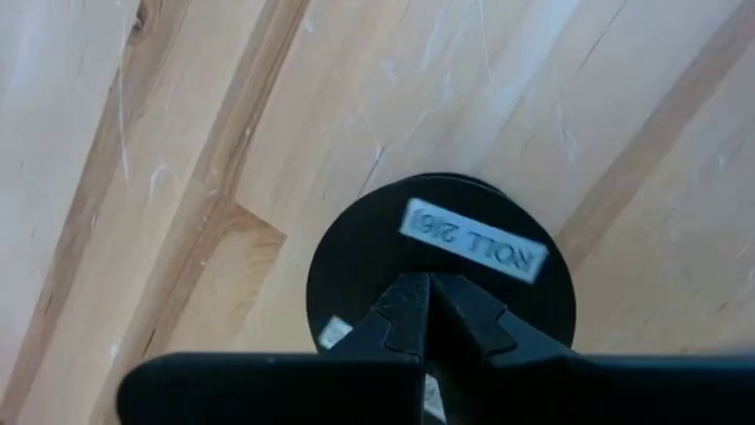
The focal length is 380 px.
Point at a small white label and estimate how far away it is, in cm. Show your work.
Pixel: (474, 239)
Edges: (405, 216), (541, 265)
Apparent size = sqrt((541 - 405)**2 + (265 - 216)**2) = 145 px
Actual size ~ 3.5 cm
Distance = focal length * actual size / apparent size = 380 * 3.5 / 145 = 9.2 cm
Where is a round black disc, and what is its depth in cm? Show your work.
Pixel: (354, 254)
Edges: (312, 263), (562, 258)
Apparent size = sqrt((562 - 312)**2 + (263 - 258)**2) = 250 px
Actual size ~ 6.3 cm
Distance = focal length * actual size / apparent size = 380 * 6.3 / 250 = 9.6 cm
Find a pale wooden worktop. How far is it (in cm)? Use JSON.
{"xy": [176, 142], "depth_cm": 13.8}
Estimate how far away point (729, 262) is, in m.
0.11
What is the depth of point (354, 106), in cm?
12.6
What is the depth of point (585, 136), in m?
0.12
